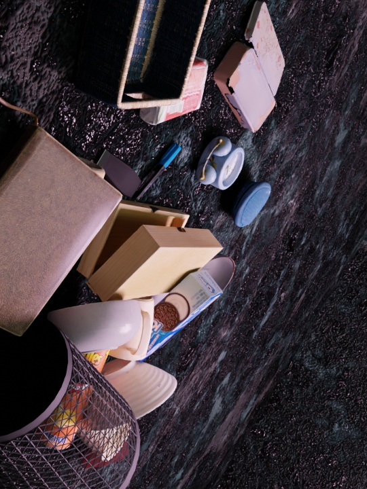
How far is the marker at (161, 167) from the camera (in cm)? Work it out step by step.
Opposite edges: (179, 144), (134, 198)
True size across the line of sight ≈ 10.8 cm
Size in pixels = √((179 − 134)² + (198 − 144)²) = 70 px
Focal length ≈ 620 px
Depth = focal length × true size / size in pixels = 620 × 10.8 / 70 = 95.7 cm
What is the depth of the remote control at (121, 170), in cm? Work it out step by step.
Opposite edges: (99, 156), (137, 190)
True size across the line of sight ≈ 7.1 cm
Size in pixels = √((137 − 99)² + (190 − 156)²) = 51 px
Depth = focal length × true size / size in pixels = 620 × 7.1 / 51 = 86.3 cm
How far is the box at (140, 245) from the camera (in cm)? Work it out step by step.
Opposite edges: (99, 299), (185, 213)
True size across the line of sight ≈ 19.5 cm
Size in pixels = √((185 − 99)² + (299 − 213)²) = 122 px
Depth = focal length × true size / size in pixels = 620 × 19.5 / 122 = 99.1 cm
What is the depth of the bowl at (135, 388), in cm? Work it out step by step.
Opposite edges: (114, 359), (153, 410)
True size across the line of sight ≈ 11.0 cm
Size in pixels = √((153 − 114)² + (410 − 359)²) = 64 px
Depth = focal length × true size / size in pixels = 620 × 11.0 / 64 = 106.6 cm
